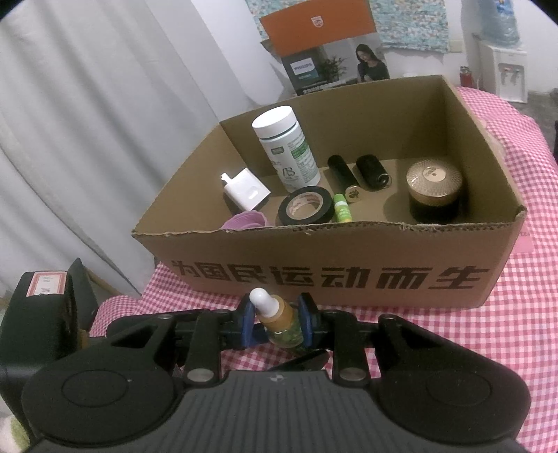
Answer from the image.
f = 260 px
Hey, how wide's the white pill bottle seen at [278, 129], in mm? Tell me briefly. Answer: About 48mm across.
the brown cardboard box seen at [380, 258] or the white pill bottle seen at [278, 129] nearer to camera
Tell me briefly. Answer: The brown cardboard box is nearer.
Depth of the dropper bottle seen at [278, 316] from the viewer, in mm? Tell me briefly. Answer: Maybe 122mm.
